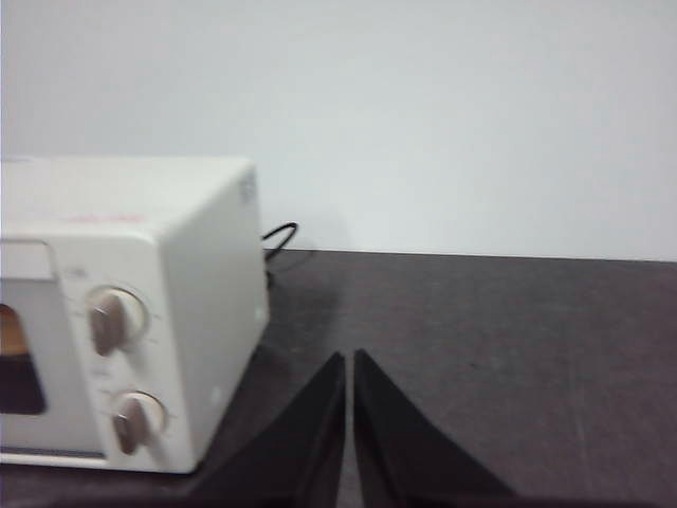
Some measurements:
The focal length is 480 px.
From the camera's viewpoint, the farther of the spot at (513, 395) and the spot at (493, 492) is the spot at (513, 395).
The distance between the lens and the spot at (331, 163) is 703mm.
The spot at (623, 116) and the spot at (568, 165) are 89mm apart.
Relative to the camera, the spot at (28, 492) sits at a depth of 343mm.
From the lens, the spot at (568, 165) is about 670mm away.
